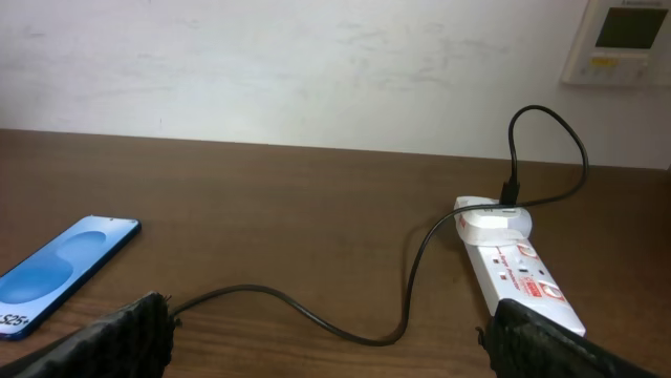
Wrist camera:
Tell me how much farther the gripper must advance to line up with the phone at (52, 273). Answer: About 7.1 in along the axis.
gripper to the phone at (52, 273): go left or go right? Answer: That's left.
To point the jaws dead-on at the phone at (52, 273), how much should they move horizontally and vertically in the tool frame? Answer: Move the gripper 10.4 in left and 5.3 in down.
